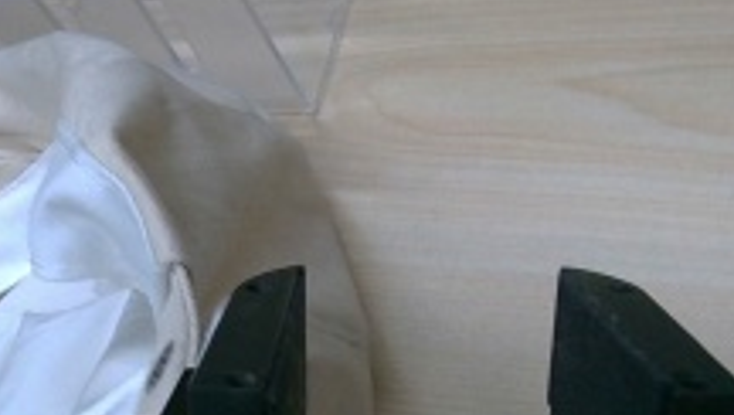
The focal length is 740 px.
Operator: The spot at pixel (548, 246) vs the spot at pixel (324, 181): is the first one farther from the camera? Write 1 for yes and 0 for no.
Robot: 0
Operator: Depth to the spot at pixel (633, 147), please. Tell me briefly.
Robot: 22.8 centimeters.
Operator: Distance from the spot at pixel (406, 304) to the spot at pixel (290, 124)? Tell me briefly.
Robot: Looks like 8.7 centimeters.
Operator: Farther one, the spot at pixel (497, 202) or the spot at pixel (290, 124)? Tell me briefly.
Robot: The spot at pixel (290, 124), I'd say.
Operator: How much distance separates the camera from the spot at pixel (406, 304)? Tell me briefly.
Robot: Depth: 22.5 centimeters.
Operator: What's the range from the camera to the spot at pixel (609, 100)? Tell me briefly.
Robot: Depth: 23.9 centimeters.
Operator: Say how far the spot at pixel (633, 147) is from the spot at pixel (609, 100). Tell me briefly.
Robot: Close to 1.9 centimeters.
